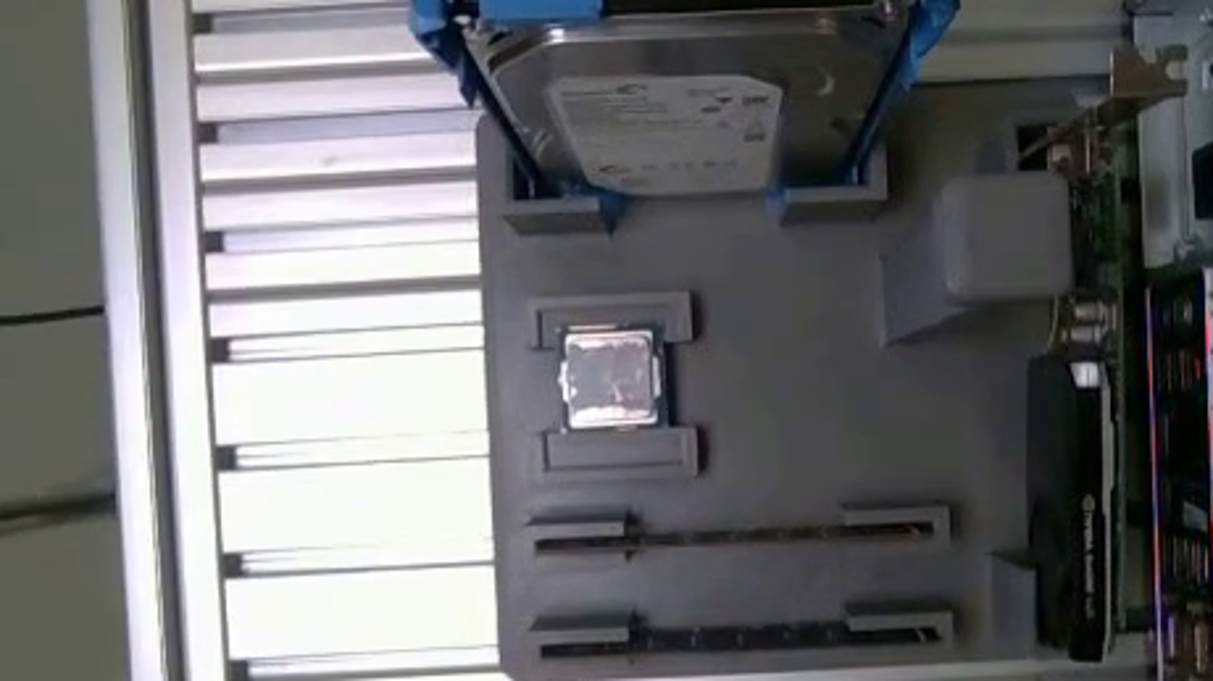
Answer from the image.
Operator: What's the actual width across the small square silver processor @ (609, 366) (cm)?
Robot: 3.4 centimetres
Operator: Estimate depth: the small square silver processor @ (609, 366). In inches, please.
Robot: 14.1 inches
